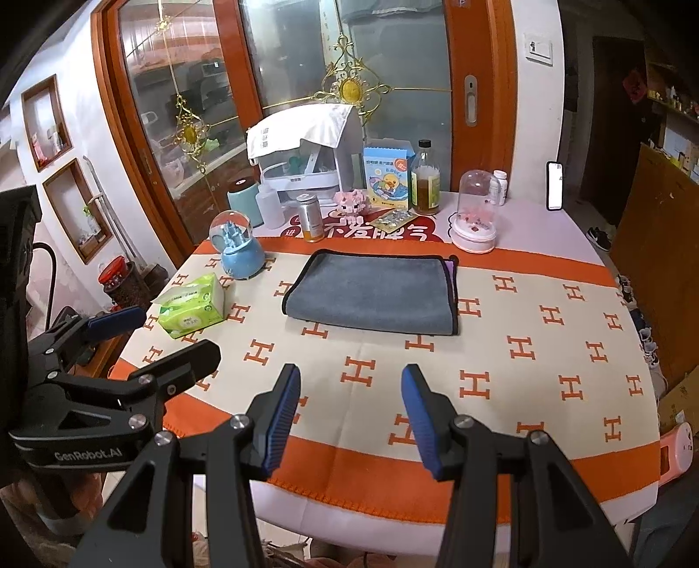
- I'd like to know the distance between point <436, 302> and point <209, 191>. Measure in metres. Format: JSON
- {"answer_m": 1.139}
- Looking at this photo, is point <436, 302> farther from the camera than point <293, 230>? Format: JSON
- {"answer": false}
- how far away is point <311, 300> from the camera in this shot
Measure in metres. Format: JSON
- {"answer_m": 0.471}
- Depth reading at point <320, 437> in metres? Format: JSON
- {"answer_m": 0.324}
- Length of the straight line joining point <293, 230> and point <320, 437> in metres? Format: JSON
- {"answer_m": 0.531}
- Say whether point <489, 294> sits closer to the lens than point <209, 191> does. Format: JSON
- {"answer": true}
